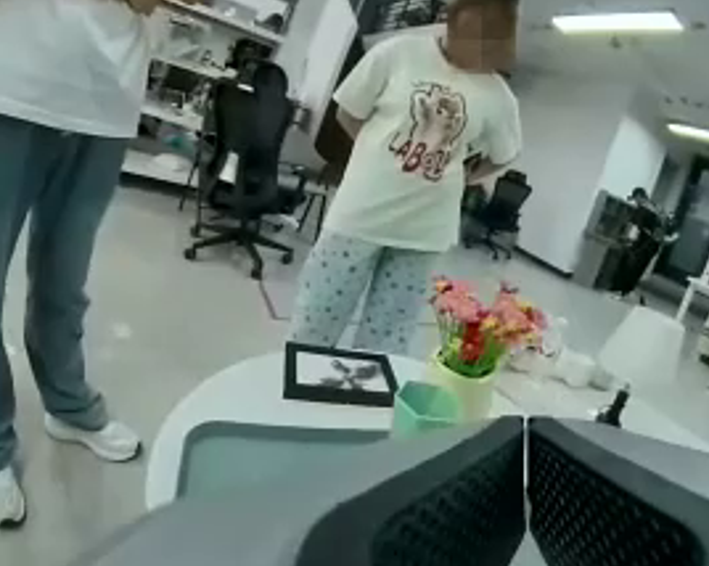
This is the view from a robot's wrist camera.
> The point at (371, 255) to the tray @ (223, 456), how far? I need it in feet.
around 2.7 feet
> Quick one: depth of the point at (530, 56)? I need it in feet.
around 14.5 feet
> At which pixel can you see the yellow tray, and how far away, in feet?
This photo doesn't show any yellow tray.
